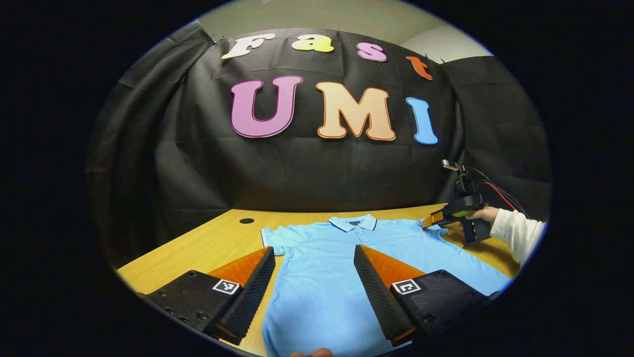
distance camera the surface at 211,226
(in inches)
17.2 in
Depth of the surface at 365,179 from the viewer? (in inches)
25.1 in
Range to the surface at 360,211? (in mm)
670 mm
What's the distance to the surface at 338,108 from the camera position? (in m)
0.587 m
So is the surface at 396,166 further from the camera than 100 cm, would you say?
Nope
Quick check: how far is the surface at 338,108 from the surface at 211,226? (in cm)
70.2 cm
